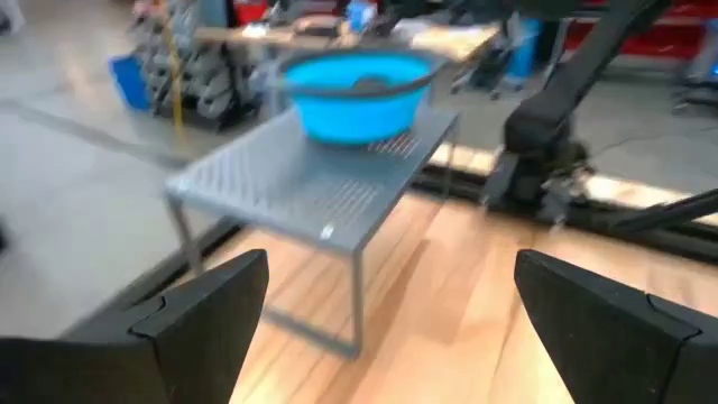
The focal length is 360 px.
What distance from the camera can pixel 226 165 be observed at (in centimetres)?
40.1

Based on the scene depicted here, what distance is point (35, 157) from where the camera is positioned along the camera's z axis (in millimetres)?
2584

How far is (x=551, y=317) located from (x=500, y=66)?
3513mm

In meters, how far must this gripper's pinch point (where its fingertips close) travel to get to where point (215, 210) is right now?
0.28

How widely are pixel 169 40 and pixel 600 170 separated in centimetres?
303.9

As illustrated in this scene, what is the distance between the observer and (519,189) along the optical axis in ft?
1.79

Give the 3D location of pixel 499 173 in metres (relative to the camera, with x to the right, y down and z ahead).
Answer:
(0.231, -0.053, 0.606)

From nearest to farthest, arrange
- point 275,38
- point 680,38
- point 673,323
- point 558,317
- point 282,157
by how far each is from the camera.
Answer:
point 673,323 < point 558,317 < point 282,157 < point 275,38 < point 680,38

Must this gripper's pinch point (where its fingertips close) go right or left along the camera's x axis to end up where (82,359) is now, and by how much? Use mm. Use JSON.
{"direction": "left", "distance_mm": 45}

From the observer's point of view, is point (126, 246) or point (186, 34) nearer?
point (126, 246)

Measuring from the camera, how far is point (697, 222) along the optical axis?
1.648 ft

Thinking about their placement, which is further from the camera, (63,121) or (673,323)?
(63,121)

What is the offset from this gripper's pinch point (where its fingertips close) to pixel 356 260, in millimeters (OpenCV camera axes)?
(-15, 27, 189)

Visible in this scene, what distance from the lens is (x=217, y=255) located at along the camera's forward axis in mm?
504

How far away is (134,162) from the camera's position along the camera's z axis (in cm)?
252.5

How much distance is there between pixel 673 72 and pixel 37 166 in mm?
5145

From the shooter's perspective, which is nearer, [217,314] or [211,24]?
[217,314]

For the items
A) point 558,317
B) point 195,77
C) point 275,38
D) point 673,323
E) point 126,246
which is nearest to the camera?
point 673,323

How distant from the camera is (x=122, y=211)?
205.0 cm

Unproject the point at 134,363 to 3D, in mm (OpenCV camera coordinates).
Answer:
(-34, 23, 53)

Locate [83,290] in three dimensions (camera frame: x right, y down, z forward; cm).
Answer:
(-122.0, 37.2, 157.4)

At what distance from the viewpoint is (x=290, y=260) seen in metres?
0.49

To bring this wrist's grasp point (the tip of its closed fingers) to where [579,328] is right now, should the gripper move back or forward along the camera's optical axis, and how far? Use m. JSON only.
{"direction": "back", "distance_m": 0.030}

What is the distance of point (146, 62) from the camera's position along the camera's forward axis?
2873mm

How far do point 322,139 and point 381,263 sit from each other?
17.9 cm

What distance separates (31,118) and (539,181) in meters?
4.23

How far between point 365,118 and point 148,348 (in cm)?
35.2
